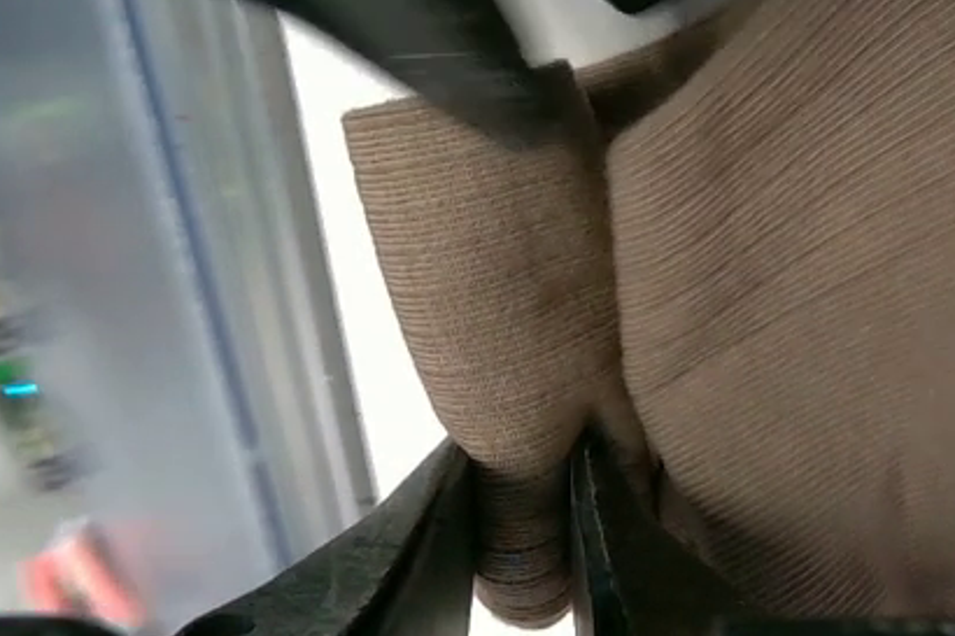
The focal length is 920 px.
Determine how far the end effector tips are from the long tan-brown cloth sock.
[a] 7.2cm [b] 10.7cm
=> [a] 7.2cm
